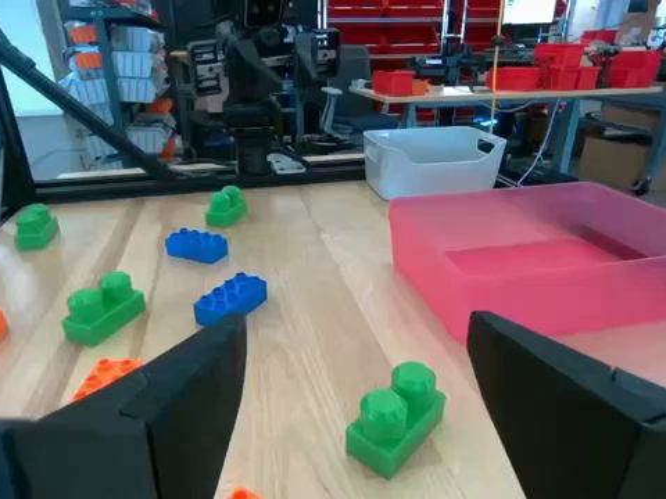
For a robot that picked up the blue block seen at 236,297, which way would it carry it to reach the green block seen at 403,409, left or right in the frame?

right

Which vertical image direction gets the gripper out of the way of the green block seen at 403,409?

up

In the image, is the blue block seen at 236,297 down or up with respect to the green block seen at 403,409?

up

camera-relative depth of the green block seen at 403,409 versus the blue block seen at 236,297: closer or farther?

closer

